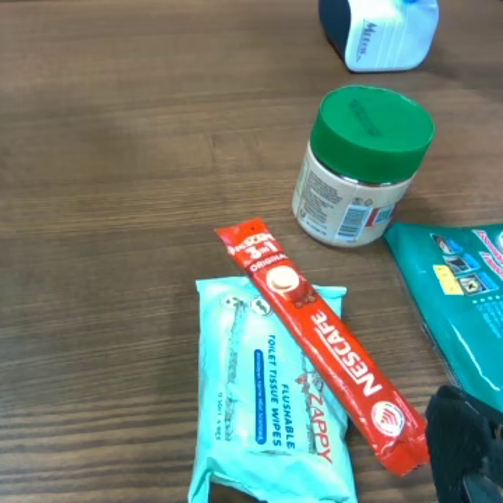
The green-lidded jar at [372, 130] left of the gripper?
no
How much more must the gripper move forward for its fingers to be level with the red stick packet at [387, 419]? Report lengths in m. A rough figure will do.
I'd say 0.08 m.
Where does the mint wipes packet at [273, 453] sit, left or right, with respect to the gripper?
Pretty sure it's right.
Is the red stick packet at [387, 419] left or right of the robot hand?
Right.
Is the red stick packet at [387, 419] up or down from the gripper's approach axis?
In the end effector's frame, pointing straight at the red stick packet at [387, 419] requires the gripper to move down.
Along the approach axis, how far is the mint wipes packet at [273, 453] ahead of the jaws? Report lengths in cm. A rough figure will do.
Around 6 cm to go.
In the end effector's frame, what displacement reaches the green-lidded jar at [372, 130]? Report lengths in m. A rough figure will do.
Using the gripper's own axes, the move from the fingertips to the green-lidded jar at [372, 130] is 0.10 m to the right, 0.02 m up and 0.19 m forward.
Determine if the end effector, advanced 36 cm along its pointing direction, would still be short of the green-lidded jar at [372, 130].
no
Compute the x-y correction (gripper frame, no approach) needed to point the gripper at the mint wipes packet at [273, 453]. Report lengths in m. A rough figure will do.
It's 0.03 m to the right and 0.09 m down.
